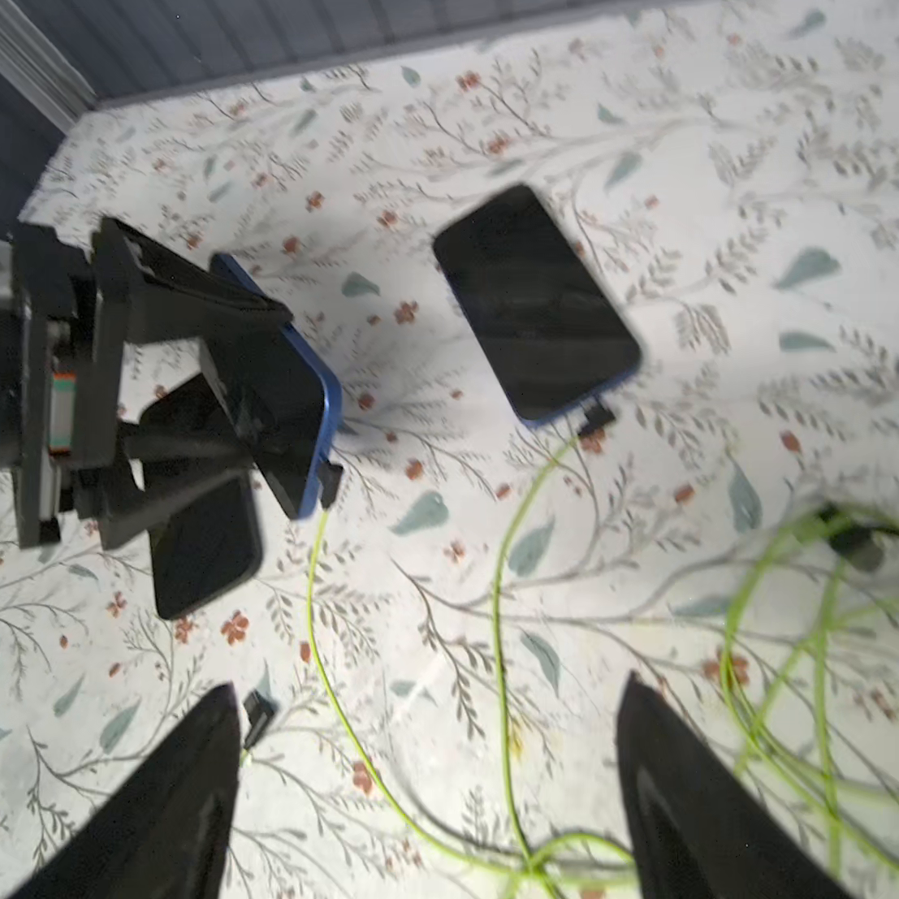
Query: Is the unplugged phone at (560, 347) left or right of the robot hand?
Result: right
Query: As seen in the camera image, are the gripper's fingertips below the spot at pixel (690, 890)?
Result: no
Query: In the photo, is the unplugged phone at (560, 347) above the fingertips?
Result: yes
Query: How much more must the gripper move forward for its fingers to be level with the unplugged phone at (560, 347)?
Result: about 21.6 cm
